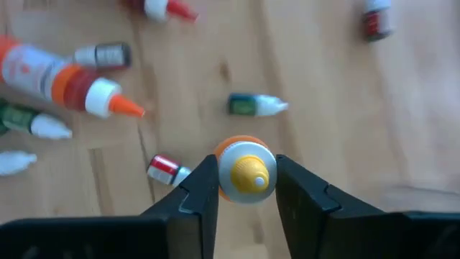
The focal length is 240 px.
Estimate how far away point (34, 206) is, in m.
0.190
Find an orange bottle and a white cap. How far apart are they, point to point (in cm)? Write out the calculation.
Orange bottle: at (37, 72), depth ≈ 16.6 cm
White cap: at (104, 88), depth ≈ 17.5 cm
Offset across the image ≈ 4.5 cm
Depth offset = 17.5 - 16.6 = 0.9 cm
Distance = sqrt(offset across the image^2 + depth offset^2) = sqrt(4.5^2 + 0.9^2) = 4.6 cm
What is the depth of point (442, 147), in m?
0.220
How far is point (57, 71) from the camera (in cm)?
16.8
